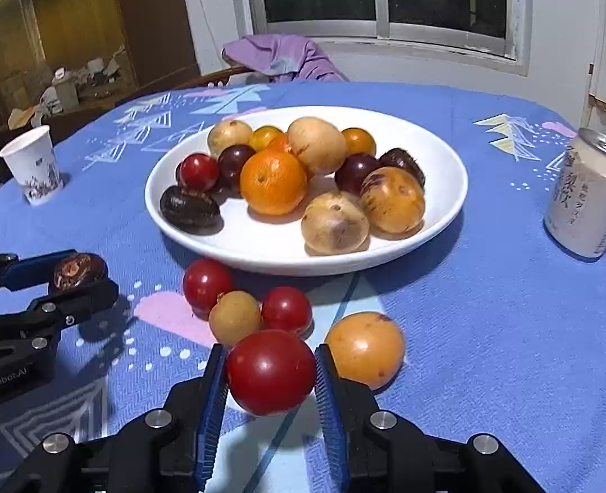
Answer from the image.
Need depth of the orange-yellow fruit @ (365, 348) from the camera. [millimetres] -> 145
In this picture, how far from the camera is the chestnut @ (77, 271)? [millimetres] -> 165
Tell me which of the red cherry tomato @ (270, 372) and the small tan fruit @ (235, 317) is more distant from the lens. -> small tan fruit
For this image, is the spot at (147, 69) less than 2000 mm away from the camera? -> yes
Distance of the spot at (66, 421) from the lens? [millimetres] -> 141
